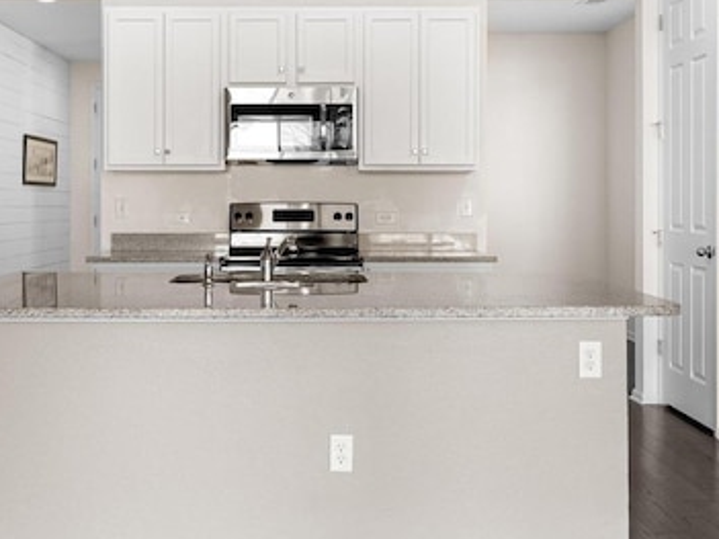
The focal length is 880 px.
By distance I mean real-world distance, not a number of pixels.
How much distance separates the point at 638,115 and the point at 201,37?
2661 millimetres

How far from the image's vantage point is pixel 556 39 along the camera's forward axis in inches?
310

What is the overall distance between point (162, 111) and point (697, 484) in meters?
3.37

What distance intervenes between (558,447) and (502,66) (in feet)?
18.2

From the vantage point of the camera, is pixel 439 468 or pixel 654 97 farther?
pixel 654 97

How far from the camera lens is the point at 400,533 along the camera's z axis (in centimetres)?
285

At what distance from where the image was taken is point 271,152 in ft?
16.6

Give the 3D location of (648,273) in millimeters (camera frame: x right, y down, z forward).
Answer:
(1693, 17, 5391)

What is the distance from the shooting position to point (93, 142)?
8745mm

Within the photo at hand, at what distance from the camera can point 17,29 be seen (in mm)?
7054

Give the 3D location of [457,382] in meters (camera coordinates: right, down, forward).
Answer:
(0.31, 0.36, 2.87)

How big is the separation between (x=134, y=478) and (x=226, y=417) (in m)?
0.35

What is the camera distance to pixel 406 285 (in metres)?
3.17

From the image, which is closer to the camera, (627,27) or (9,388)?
(9,388)

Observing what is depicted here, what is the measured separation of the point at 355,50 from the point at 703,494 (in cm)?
295

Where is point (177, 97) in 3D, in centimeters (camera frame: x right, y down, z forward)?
(-108, -101, 507)

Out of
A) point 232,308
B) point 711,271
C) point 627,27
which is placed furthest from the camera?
point 627,27

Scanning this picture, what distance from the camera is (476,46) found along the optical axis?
5.20m

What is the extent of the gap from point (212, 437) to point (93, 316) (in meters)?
0.57

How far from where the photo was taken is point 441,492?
9.41ft

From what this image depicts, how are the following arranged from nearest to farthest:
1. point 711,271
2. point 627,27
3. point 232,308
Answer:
point 232,308 < point 711,271 < point 627,27

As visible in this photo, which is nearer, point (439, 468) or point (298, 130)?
point (439, 468)

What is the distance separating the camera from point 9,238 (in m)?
7.20
